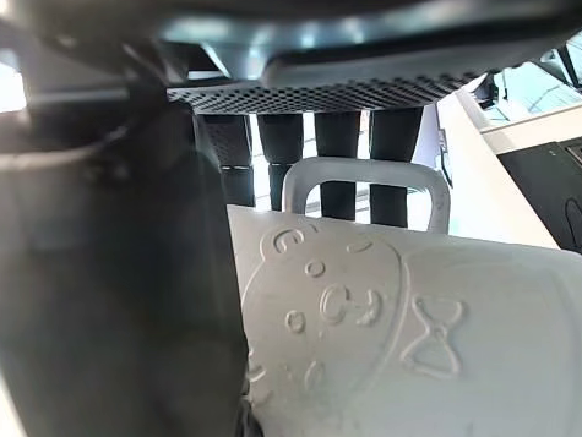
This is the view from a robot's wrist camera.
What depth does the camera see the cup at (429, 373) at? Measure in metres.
The cup at (429, 373) sits about 0.069 metres away.
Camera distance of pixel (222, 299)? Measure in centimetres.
Roughly 6.2 centimetres.
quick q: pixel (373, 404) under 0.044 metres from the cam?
No
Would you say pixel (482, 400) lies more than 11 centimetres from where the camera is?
No
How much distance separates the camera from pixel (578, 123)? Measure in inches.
Somewhere near 24.2 inches.
